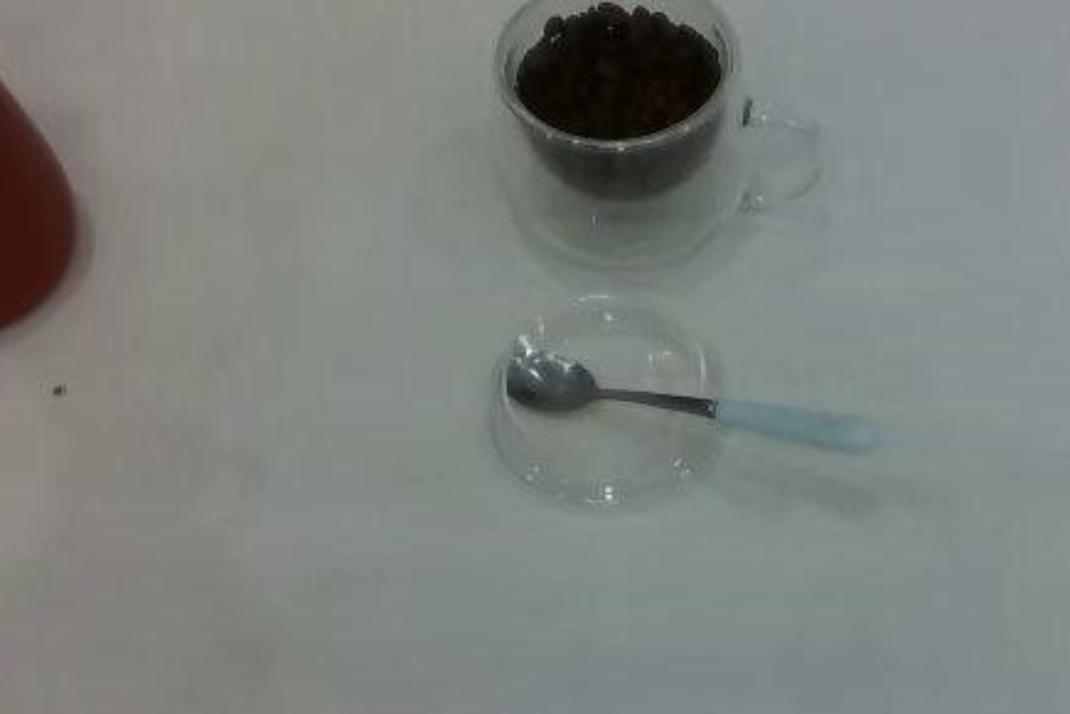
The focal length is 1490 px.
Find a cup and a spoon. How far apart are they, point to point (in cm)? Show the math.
Cup: pixel (613, 203), depth ≈ 56.4 cm
Spoon: pixel (547, 380), depth ≈ 54.9 cm
Gap in the image plane ≈ 7.2 cm
Depth gap = 56.4 - 54.9 = 1.5 cm
Straight-line distance = √(gap in the image plane² + depth gap²) = √(7.2² + 1.5²) = 7.4 cm
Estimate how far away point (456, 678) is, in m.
0.497
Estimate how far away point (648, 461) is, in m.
0.538
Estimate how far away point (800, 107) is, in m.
0.622
